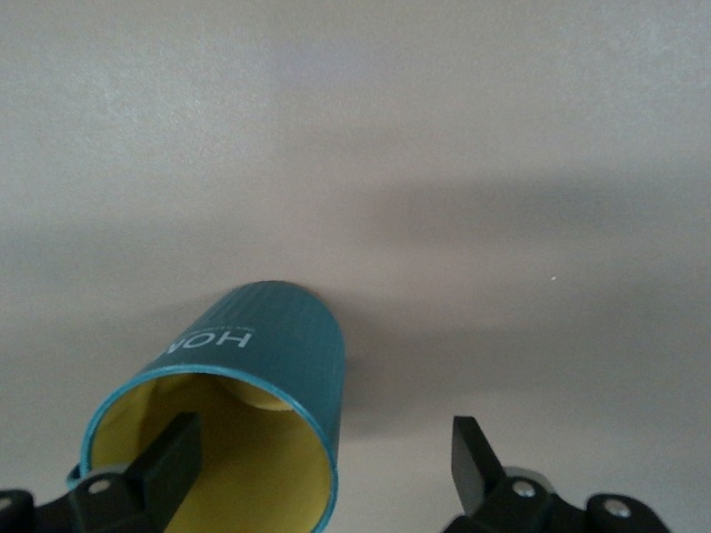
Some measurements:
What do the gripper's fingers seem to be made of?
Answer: They seem to be made of black plastic, with metal screws.
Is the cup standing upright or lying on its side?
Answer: Lying on its side
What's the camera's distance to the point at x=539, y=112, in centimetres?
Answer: 19.3 cm
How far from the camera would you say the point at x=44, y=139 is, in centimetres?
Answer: 20.2 cm
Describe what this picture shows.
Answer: A teal cup with a yellow inside and white lettering lies on a plain pale surface, with one black gripper finger reaching into its opening and the other off to the right.
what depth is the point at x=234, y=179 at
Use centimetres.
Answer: 20.5 cm
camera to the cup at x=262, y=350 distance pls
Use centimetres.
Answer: 14.9 cm
